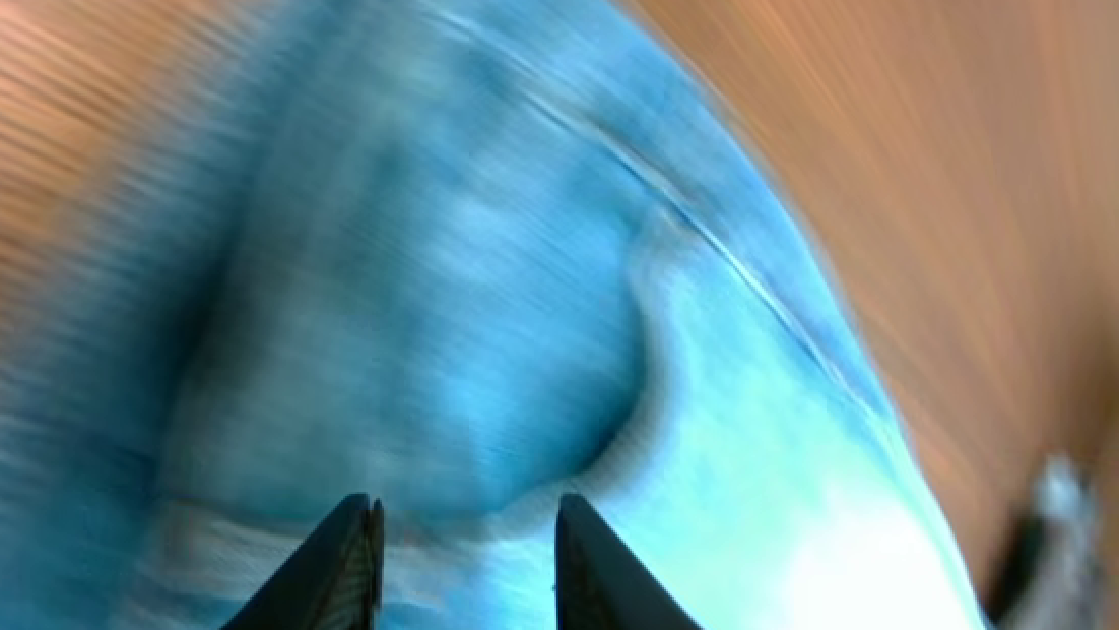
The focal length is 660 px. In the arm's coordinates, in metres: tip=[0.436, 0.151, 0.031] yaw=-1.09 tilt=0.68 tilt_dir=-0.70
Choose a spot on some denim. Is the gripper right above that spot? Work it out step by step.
Denim: pixel (435, 287)
Spot straight below the gripper: (333, 425)
Error right in the image ≈ 0.024 m
Error up in the image ≈ 0.025 m
Image right, in the arm's axes = (cos(yaw), sin(yaw)) = (cos(-1.09), sin(-1.09)) = (0.462, -0.887)
Image up, in the arm's axes = (-sin(yaw), cos(yaw)) = (0.887, 0.462)
Move = error right × image right + error up × image up = 0.024 × (0.462, -0.887) + 0.025 × (0.887, 0.462) = (0.033, -0.010) m
New position = tip + move = (0.436, 0.151) + (0.033, -0.010) = (0.469, 0.141) m
Distance to move = √(0.033² + (-0.010)²) = 0.034 m
Lined up (within 0.02 m)? 0.034 ≥ 0.02, so no
